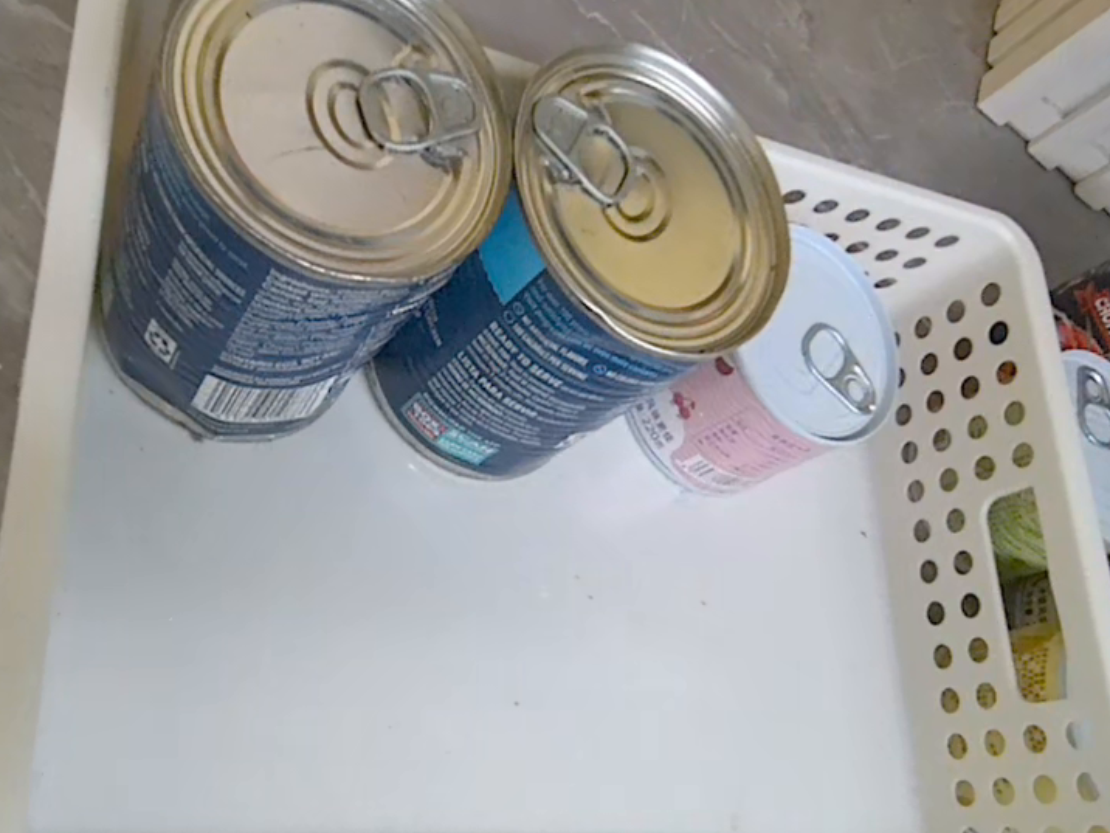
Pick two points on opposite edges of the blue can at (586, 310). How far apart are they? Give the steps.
True size ≈ 12.5 cm
Endpoints: (493, 476), (712, 89)
Size in pixels = √((712 - 493)² + (476 - 89)²) = 445 px
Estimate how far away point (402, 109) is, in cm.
25.1
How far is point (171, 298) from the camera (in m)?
0.259
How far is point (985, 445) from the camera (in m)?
0.392
